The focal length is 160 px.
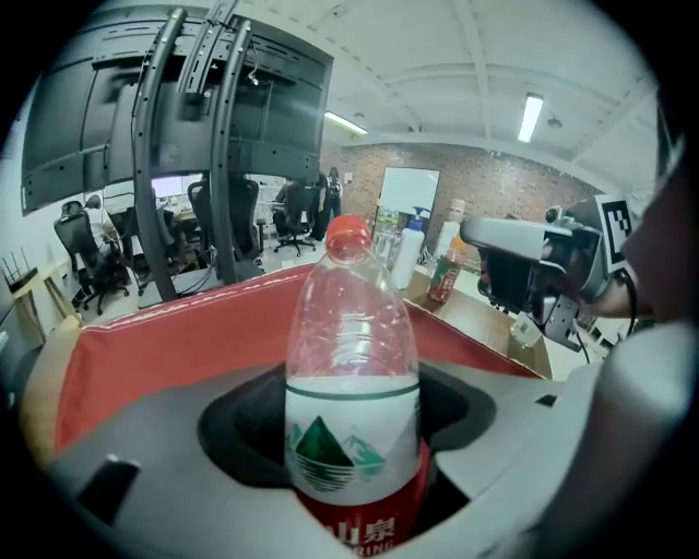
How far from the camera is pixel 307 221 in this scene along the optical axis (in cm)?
240.4

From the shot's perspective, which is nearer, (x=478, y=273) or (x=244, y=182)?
(x=244, y=182)

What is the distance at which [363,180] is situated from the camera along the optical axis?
4295 millimetres

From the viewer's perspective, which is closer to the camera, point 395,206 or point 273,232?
point 273,232

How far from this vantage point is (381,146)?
3.718 m

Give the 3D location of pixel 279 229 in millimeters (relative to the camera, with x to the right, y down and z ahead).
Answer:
(-1218, -802, 2633)

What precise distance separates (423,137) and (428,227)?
2.259 meters

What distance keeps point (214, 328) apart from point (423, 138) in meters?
4.811

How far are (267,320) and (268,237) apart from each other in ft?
9.869

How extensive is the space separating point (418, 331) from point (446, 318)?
0.331ft

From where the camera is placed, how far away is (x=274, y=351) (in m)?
0.201

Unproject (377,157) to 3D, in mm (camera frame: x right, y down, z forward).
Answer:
(711, -3208, 3868)

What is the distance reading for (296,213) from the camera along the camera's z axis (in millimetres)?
2285

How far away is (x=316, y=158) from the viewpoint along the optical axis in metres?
0.654

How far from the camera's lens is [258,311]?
0.854ft

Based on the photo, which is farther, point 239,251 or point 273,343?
point 239,251

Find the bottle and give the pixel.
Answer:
(352, 371)

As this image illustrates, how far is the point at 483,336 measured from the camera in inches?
10.94
